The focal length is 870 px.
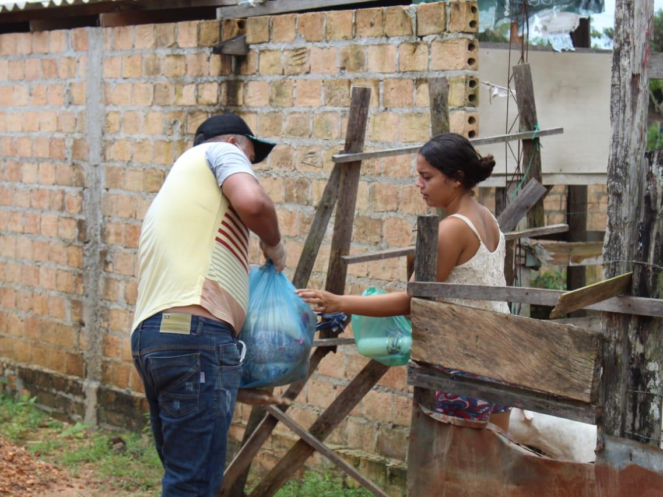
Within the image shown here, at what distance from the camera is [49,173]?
6.58 metres

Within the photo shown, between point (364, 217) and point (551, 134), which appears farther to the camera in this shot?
point (364, 217)

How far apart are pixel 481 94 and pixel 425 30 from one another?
18.2 inches

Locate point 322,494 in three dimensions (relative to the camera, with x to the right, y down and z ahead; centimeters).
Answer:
(-5, 138, 483)

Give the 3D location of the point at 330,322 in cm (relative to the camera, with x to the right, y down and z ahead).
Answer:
(-1, 34, 393)

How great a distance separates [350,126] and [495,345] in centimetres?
141

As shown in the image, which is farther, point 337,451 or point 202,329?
point 337,451

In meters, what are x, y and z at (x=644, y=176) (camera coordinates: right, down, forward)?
(0.91, -0.21, 2.54)

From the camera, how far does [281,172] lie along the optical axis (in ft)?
17.2

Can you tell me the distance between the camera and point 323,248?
5.08 m

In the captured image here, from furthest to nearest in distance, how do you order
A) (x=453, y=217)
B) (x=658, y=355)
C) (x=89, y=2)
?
(x=89, y=2) → (x=453, y=217) → (x=658, y=355)

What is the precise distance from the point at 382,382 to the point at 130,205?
7.66 ft

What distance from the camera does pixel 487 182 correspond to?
4.72m

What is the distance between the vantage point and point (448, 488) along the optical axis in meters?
2.99

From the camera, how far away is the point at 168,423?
10.4 ft

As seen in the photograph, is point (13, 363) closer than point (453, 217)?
No

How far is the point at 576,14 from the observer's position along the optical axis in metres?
5.60

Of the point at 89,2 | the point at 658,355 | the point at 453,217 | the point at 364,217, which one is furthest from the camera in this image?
the point at 89,2

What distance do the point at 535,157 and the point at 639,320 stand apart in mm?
1636

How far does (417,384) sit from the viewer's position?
3.05m

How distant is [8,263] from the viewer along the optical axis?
6949 millimetres

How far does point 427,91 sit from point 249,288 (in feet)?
5.58

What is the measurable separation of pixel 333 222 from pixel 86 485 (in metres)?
2.26
